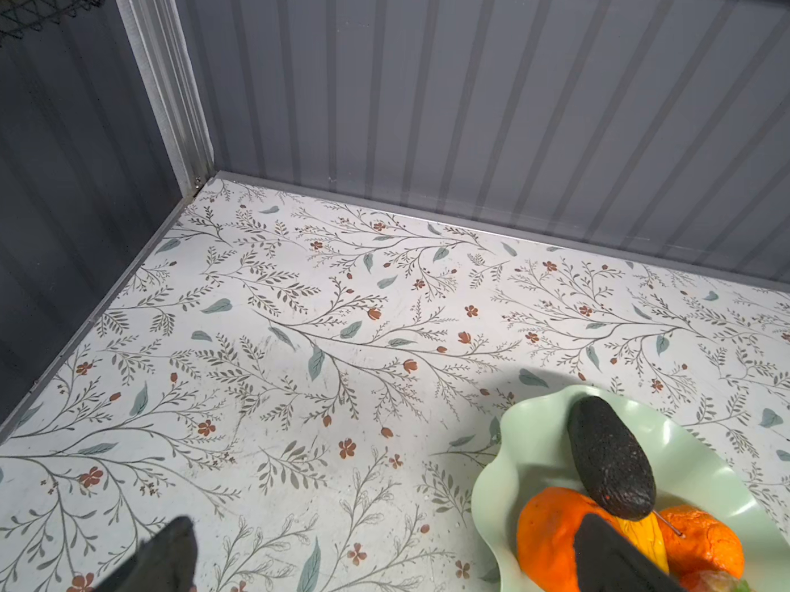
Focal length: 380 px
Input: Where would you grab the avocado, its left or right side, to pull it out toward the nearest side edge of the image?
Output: right
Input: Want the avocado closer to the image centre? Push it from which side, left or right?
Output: right
